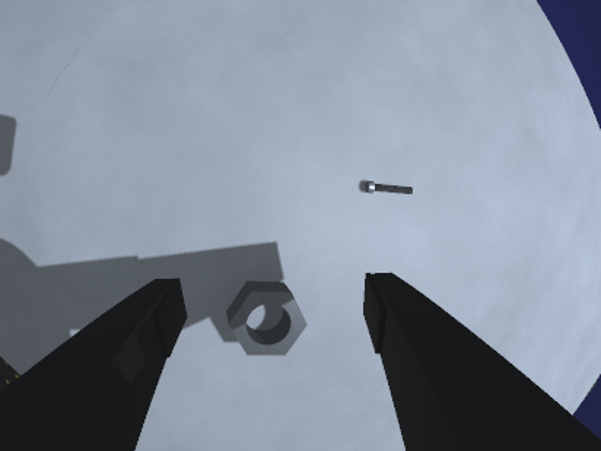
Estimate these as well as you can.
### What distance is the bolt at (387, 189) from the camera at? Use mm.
approx. 177 millimeters

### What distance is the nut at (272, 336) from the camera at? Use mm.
approx. 167 millimeters

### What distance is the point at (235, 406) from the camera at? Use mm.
approx. 176 millimeters

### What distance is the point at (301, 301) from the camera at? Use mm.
approx. 178 millimeters

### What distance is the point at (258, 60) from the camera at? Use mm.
approx. 157 millimeters

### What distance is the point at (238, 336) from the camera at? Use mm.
approx. 154 millimeters

